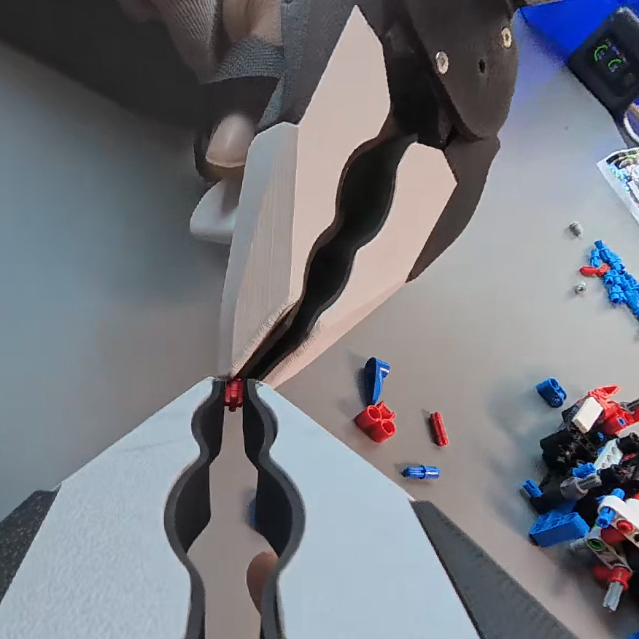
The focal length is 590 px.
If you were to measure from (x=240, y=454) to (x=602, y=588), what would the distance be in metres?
0.187

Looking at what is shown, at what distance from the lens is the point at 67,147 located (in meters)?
0.243

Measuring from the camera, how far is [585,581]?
26.6 cm

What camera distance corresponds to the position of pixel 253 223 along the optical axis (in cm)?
15.7

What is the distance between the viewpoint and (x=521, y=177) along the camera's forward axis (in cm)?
47.4

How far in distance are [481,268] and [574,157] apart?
24.2 centimetres

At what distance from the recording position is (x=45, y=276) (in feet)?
0.661

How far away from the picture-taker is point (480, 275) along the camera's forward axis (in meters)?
0.367

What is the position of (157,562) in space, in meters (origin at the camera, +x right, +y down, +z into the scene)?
(-0.023, 0.034, 0.075)

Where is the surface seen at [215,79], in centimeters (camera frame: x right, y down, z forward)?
(-3.3, -6.8, 18.8)

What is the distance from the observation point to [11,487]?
0.152 m

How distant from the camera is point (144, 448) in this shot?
0.101 m

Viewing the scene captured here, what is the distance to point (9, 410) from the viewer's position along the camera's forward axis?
16.5 centimetres

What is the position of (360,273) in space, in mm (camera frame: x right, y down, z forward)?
(10, -11, 174)
